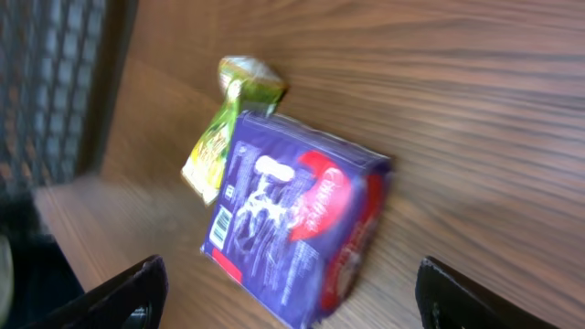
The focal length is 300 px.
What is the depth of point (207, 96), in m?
0.34
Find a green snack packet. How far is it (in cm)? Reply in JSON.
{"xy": [252, 86], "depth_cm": 24.1}
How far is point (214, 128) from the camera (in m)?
0.28
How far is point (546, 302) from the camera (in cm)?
16.4
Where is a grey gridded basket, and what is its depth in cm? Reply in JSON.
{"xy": [64, 36], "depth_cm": 38.1}
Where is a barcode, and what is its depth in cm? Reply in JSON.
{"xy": [220, 227], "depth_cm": 23.5}
